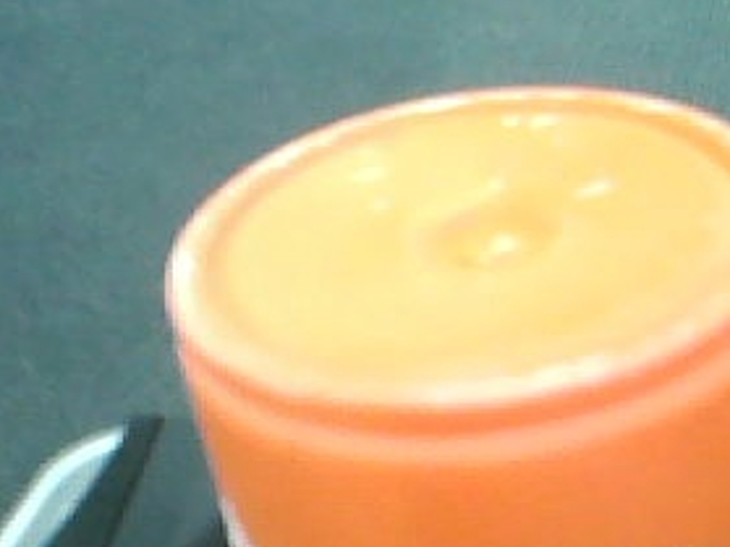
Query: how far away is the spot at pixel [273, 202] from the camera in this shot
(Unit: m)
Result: The spot at pixel [273, 202] sits 0.091m from the camera.
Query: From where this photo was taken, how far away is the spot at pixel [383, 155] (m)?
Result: The spot at pixel [383, 155] has a depth from the camera of 0.093m.
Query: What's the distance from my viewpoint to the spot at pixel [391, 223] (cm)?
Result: Along the camera's viewing axis, the spot at pixel [391, 223] is 8.5cm out.
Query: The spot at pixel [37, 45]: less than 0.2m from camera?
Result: no
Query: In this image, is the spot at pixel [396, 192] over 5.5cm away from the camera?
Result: yes
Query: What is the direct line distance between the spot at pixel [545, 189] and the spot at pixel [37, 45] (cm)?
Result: Taking depth into account, the spot at pixel [545, 189] and the spot at pixel [37, 45] are 38.2cm apart.
